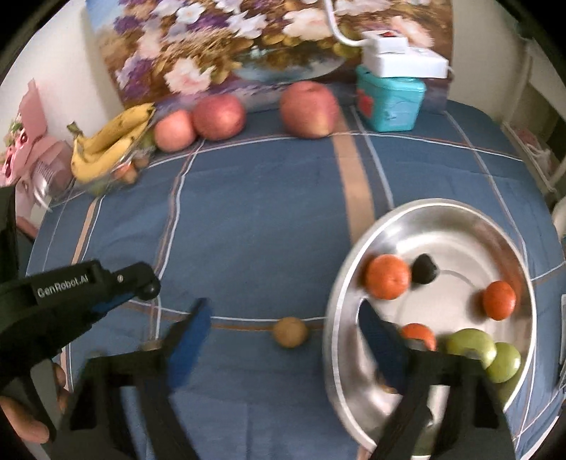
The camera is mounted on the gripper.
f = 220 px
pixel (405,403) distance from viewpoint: 0.042 metres
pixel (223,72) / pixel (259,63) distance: 0.059 metres
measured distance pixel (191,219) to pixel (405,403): 0.247 metres
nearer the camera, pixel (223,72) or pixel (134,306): pixel (134,306)
